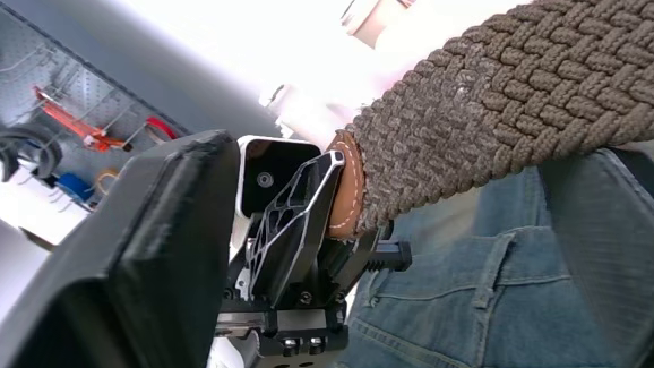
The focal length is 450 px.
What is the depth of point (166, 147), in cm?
8.0
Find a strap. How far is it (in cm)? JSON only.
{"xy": [609, 62], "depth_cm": 7.1}
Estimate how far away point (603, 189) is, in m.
0.071
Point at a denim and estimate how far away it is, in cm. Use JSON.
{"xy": [487, 323], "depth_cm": 29.8}
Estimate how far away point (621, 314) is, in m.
0.068
